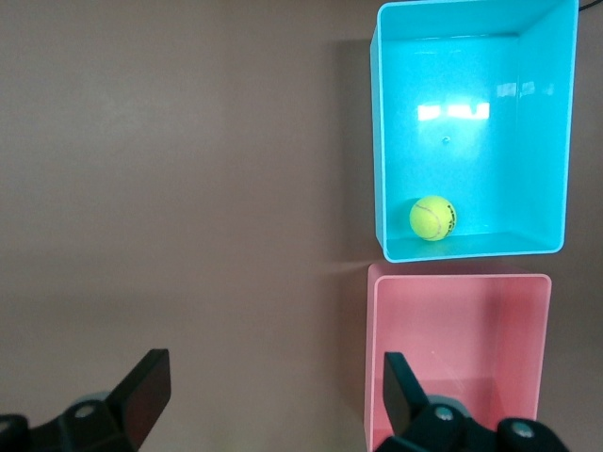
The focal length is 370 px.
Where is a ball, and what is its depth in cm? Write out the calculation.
Position in the image: (431, 214)
Endpoints: (410, 218), (455, 218)
Apparent size = 455 − 410 = 45 px
Physical size ≈ 6.3 cm
Depth = focal length × physical size ÷ apparent size = 370 × 6.3 ÷ 45 = 51.8 cm
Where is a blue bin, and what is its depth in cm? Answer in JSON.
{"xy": [472, 75], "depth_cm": 54.2}
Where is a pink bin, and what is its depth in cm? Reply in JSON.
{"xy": [465, 322], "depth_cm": 59.9}
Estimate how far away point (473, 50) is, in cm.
53.6
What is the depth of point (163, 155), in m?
0.557
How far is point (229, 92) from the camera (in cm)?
54.4
